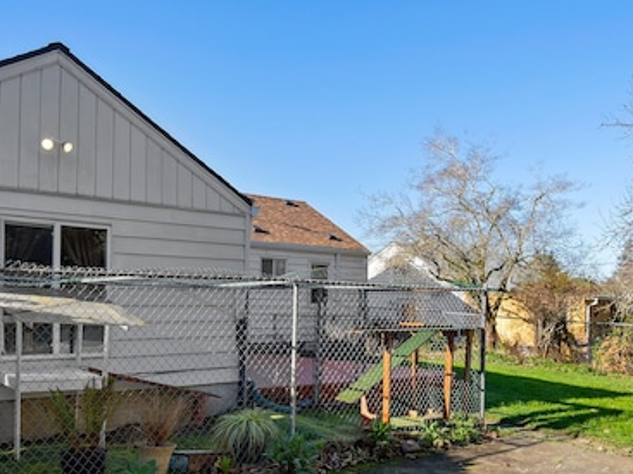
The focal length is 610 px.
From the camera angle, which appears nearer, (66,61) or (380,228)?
(66,61)

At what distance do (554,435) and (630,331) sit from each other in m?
9.35

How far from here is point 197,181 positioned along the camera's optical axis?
29.1 feet

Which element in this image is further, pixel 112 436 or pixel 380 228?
pixel 380 228

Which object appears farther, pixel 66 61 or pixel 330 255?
pixel 330 255

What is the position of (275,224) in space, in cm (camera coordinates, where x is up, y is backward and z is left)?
(38, -1939, 135)

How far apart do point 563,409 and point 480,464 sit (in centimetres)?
435

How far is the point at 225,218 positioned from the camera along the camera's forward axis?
30.3 feet

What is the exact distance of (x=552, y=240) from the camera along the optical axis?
23.0 m

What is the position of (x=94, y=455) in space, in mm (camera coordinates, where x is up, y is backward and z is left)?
(-1789, -4807, 1818)

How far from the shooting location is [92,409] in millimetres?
4851

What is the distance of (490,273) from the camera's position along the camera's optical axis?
74.0 ft

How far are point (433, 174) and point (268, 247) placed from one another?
28.8ft

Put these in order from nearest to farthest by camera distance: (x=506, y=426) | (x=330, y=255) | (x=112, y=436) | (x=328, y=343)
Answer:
(x=112, y=436)
(x=506, y=426)
(x=328, y=343)
(x=330, y=255)

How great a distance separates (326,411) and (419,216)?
14885 mm

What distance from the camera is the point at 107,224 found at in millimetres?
7856

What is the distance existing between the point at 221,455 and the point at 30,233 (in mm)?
3706

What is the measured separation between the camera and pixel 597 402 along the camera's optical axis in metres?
11.3

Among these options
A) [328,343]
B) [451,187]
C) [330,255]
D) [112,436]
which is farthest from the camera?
[451,187]

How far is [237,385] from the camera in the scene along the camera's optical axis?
911 cm

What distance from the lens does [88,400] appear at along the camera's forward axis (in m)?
4.90

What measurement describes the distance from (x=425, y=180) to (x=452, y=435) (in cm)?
1697

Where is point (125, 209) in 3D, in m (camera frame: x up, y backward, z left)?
(0.37, -8.04, 2.59)
